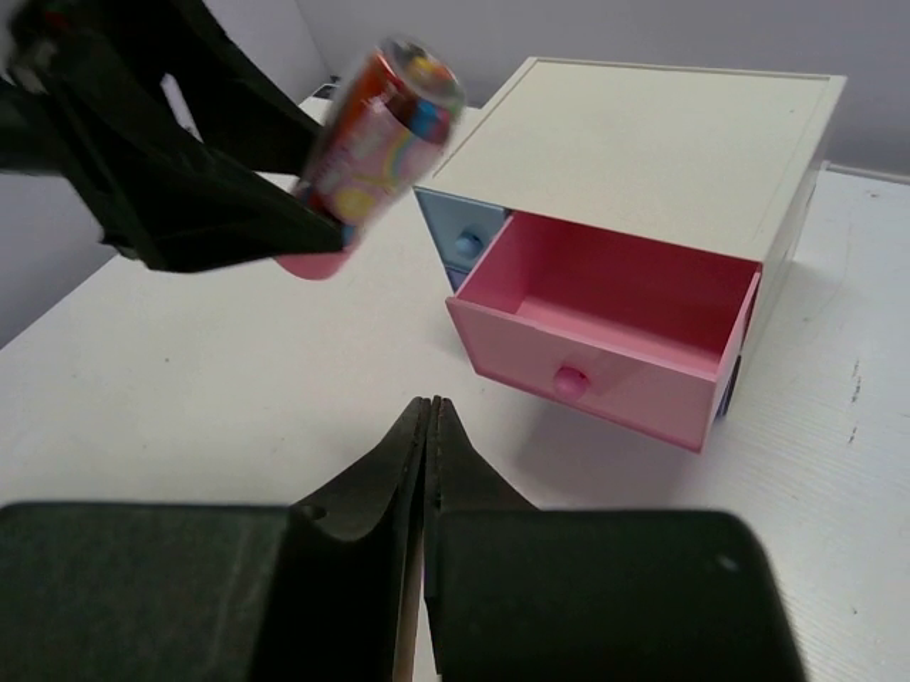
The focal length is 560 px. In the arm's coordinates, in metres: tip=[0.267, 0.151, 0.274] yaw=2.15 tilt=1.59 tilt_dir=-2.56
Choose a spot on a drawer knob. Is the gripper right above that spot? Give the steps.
Drawer knob: at (570, 382)
Spot straight below the gripper: (548, 638)
Offset right in the image ≈ 0.036 m
Offset up in the image ≈ 0.099 m
Image right, in the arm's axes = (cos(yaw), sin(yaw)) = (cos(2.15), sin(2.15)) = (-0.547, 0.837)
Image up, in the arm's axes = (-sin(yaw), cos(yaw)) = (-0.837, -0.547)
Move = offset right × image right + offset up × image up = 0.036 × (-0.547, 0.837) + 0.099 × (-0.837, -0.547) = (-0.103, -0.024) m
Goal = tip + move = (0.267, 0.151) + (-0.103, -0.024) = (0.164, 0.127) m
Length of the move = √((-0.103)² + (-0.024)²) = 0.106 m
Lined up (within 0.02 m)? 0.106 ≥ 0.02, so no
